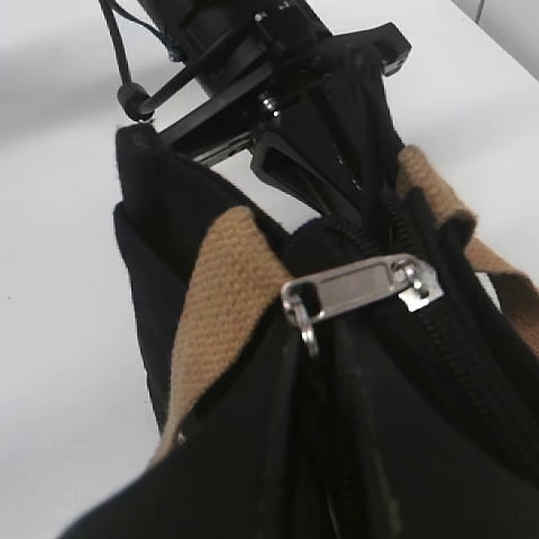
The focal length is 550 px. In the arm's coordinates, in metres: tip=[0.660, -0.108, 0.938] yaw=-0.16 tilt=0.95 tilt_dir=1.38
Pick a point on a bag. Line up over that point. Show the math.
Bag: at (380, 403)
Going straight down, the gripper lands at: (321, 365)
Offset right in the picture ≈ 0.007 m
Offset up in the picture ≈ -0.017 m
Picture right, in the arm's axes = (cos(yaw), sin(yaw)) = (cos(-0.16), sin(-0.16)) = (0.987, -0.159)
Picture up, in the arm's axes = (-sin(yaw), cos(yaw)) = (0.159, 0.987)
Move = offset right · picture right + offset up · picture up = 0.007 · (0.987, -0.159) + (-0.017) · (0.159, 0.987) = (0.004, -0.018) m
New position = tip + move = (0.660, -0.108) + (0.004, -0.018) = (0.664, -0.126) m
Length of the move = √(0.004² + (-0.018)²) = 0.018 m
Lined up already (within 0.02 m)? 0.018 < 0.02, so yes
